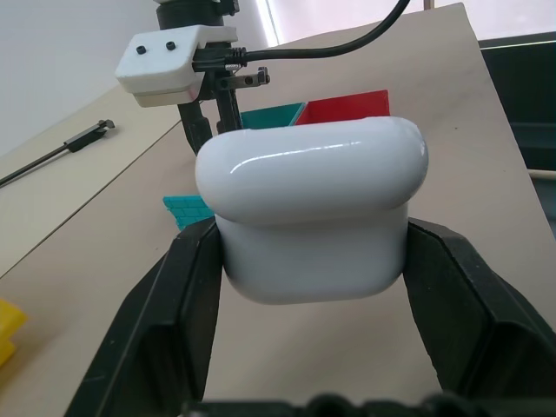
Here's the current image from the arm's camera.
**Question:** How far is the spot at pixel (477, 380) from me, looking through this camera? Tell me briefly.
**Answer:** Estimated at 65 mm.

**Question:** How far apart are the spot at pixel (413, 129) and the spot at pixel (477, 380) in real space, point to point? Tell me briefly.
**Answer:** Somewhere around 52 mm.

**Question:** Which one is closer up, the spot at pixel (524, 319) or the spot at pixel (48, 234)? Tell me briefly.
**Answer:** It looks like the spot at pixel (524, 319) is nearer.

